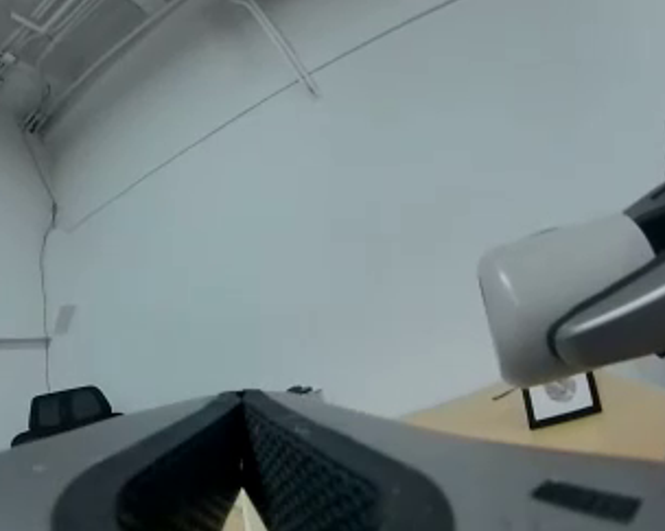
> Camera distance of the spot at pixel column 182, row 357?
1323 millimetres
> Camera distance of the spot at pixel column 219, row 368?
1286 millimetres
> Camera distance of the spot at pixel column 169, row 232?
1398 millimetres
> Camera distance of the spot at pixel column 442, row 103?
1225 millimetres
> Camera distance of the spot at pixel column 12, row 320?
1181 millimetres
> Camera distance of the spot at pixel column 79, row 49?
1383 millimetres
